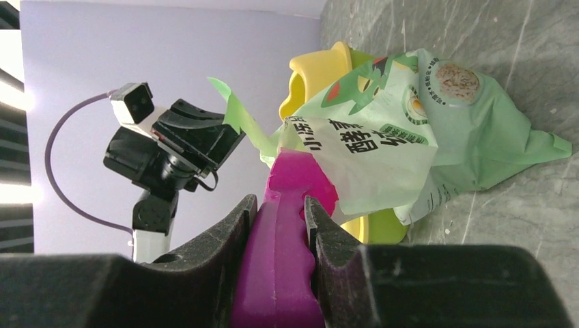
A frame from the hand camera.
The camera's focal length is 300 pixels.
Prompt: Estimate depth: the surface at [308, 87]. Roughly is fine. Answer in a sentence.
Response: The camera is 44 centimetres from the surface at [308, 87].

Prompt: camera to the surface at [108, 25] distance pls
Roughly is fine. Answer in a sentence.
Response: That's 87 centimetres.

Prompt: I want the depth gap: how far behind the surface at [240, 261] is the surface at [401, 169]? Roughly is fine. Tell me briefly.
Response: Approximately 13 centimetres.

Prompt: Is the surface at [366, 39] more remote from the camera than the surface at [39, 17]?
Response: No.

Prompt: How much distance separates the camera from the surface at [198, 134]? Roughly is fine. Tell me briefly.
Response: 38 centimetres or so.

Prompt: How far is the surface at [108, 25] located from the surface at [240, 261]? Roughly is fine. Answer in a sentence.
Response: That's roughly 104 centimetres.

